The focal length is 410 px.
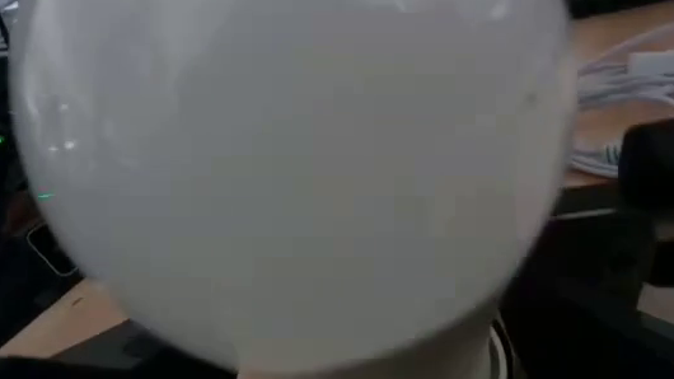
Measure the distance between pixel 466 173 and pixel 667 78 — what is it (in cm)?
30.0

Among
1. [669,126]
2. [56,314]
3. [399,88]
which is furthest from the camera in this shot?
[56,314]

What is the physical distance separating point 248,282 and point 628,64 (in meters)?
0.343

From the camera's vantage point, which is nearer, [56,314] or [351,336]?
[351,336]

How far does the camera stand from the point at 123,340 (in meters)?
0.064

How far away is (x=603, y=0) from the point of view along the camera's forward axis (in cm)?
42.0

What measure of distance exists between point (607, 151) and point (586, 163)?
1.4 centimetres

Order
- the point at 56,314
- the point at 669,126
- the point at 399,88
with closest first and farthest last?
the point at 399,88 → the point at 669,126 → the point at 56,314

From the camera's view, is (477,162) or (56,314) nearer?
(477,162)

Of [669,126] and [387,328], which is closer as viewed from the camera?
[387,328]

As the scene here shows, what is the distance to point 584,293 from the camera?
0.081 m

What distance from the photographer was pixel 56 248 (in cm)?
31.4

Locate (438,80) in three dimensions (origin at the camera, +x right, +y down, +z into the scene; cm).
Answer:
(1.1, -1.2, 4.7)

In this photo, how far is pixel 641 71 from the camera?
0.908 ft

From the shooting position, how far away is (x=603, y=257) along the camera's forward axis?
4.75 inches

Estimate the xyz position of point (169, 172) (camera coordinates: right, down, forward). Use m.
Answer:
(-0.019, -0.002, 0.047)

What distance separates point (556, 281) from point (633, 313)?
0.050 ft

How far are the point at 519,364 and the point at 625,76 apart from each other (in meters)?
0.273

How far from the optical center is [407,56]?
0.046 metres

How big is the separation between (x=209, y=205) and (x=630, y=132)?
0.128 m

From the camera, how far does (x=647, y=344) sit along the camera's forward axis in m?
0.062

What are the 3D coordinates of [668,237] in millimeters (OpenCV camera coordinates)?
(102, 15, 125)

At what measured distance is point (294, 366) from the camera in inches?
2.13
